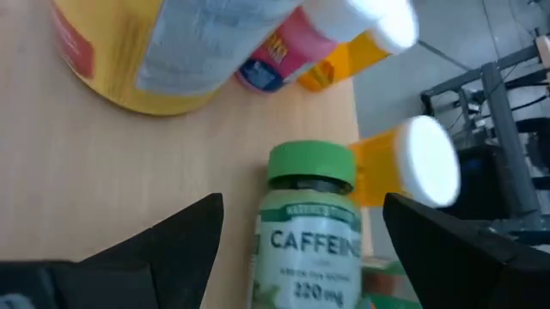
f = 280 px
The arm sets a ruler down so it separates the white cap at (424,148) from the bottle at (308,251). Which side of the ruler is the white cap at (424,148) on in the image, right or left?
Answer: right
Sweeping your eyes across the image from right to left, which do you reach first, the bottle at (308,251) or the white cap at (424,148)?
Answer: the white cap
